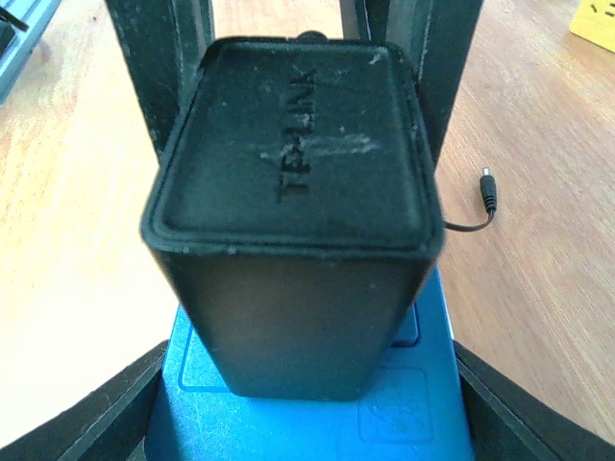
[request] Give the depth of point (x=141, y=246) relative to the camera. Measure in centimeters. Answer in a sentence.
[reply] Point (x=141, y=246) appears at a camera distance of 20.5 cm.
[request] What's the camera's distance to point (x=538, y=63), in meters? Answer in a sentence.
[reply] Point (x=538, y=63) is at a depth of 0.306 m.
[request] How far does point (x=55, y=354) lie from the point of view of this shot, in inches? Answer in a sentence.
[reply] Point (x=55, y=354) sits 6.7 in from the camera.
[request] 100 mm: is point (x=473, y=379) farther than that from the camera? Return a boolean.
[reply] False
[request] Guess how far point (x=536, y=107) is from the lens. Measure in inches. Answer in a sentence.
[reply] The depth of point (x=536, y=107) is 10.7 in.
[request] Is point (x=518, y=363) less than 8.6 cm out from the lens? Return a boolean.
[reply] False
